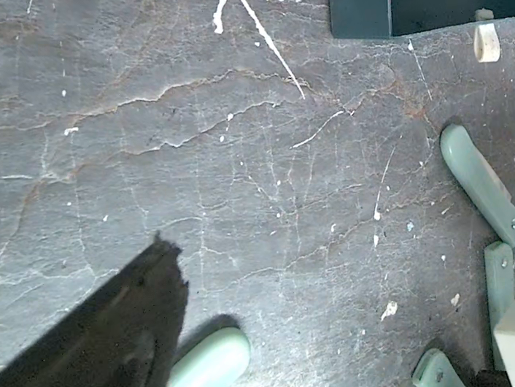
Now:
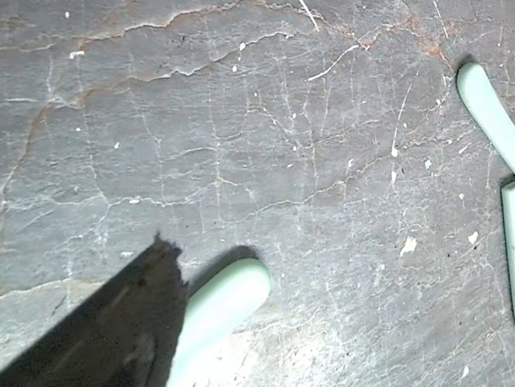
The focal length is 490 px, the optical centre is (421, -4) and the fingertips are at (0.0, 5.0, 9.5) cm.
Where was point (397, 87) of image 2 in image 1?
[381, 150]
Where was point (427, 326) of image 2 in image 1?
out of view
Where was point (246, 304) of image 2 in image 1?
[226, 374]
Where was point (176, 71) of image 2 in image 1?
[166, 143]
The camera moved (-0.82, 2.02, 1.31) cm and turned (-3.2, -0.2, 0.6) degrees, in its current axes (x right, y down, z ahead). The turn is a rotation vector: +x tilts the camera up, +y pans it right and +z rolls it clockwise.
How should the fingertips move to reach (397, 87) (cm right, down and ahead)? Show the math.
Same point in image 1: (381, 150)
Lens distortion: small, but non-square pixels can throw off triangulation
Depth ≈ 27.8 cm
Right of the camera ≈ -1.3 cm
Down from the camera ≈ 4.8 cm
From the fingertips = (right, down, depth) − fingertips = (-1.3, 4.8, 27.8) − (0.0, 5.0, 9.5) = (-1.3, -0.2, 18.3) cm
Between the fingers? no
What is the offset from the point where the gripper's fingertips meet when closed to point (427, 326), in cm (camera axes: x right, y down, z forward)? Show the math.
Same point in image 1: out of view, so can't triangulate
Depth ≈ 28.0 cm
Right of the camera ≈ 0.4 cm
Down from the camera ≈ 17.7 cm
From the fingertips = (right, down, depth) − fingertips = (0.4, 17.7, 28.0) − (0.0, 5.0, 9.5) = (0.4, 12.7, 18.5) cm
Between the fingers? no
